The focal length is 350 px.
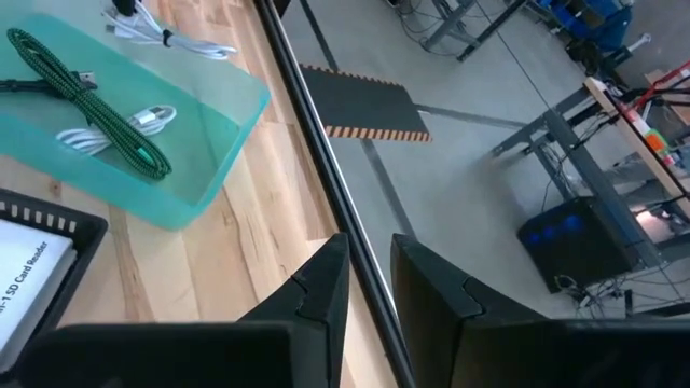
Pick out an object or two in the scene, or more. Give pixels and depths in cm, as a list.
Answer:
- black rail [322,162]: 47.1 cm

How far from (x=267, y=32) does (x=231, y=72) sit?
0.692 feet

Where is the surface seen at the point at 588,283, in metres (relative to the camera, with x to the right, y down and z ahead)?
(1.548, 0.573, 2.181)

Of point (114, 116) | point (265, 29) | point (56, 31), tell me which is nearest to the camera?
point (114, 116)

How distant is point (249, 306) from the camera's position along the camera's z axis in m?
0.335

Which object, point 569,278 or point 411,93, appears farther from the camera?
point 411,93

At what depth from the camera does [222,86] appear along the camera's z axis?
1.335ft

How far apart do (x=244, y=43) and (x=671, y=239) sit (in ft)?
9.575

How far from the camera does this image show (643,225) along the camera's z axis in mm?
2257

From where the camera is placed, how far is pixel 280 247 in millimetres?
386

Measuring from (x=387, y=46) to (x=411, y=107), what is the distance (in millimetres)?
702

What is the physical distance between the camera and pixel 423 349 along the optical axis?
0.079 meters

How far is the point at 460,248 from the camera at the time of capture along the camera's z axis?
2067 millimetres

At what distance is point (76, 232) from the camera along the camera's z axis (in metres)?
0.253

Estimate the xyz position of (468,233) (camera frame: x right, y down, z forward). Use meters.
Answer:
(0.789, 0.252, 2.186)

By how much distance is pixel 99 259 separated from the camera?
0.940 ft

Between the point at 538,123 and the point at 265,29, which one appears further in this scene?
the point at 538,123

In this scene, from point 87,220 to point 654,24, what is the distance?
5901mm
